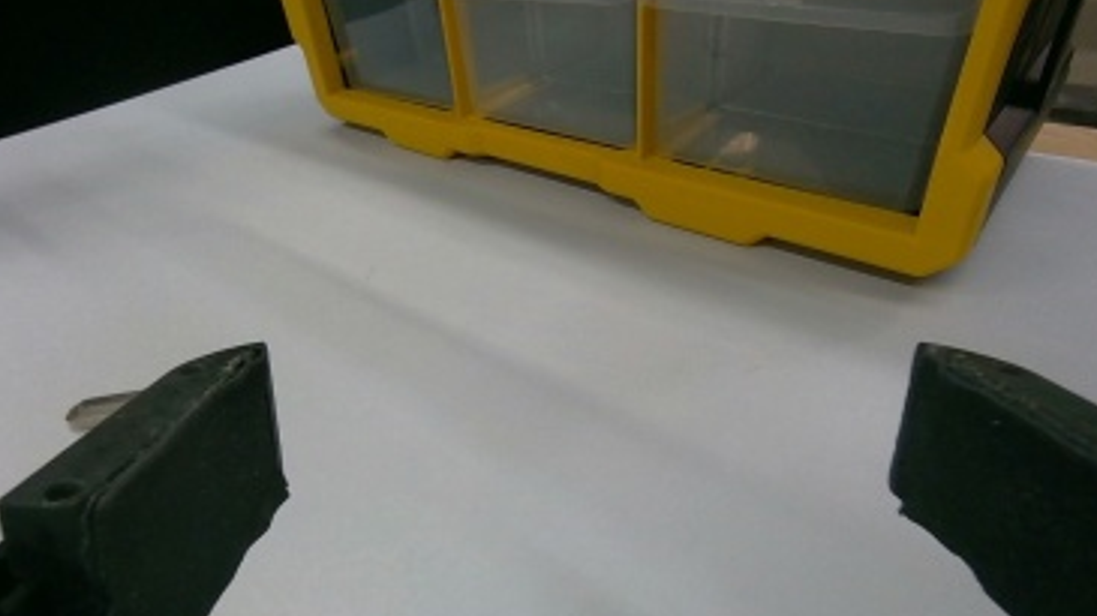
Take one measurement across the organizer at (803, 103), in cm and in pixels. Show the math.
Actual size ≈ 36.3 cm
Opposite edges: (350, 120), (1038, 120)
Apparent size = 1038 - 350 = 688 px
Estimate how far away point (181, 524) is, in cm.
7.1
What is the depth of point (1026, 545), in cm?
6.7
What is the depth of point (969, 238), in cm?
22.1
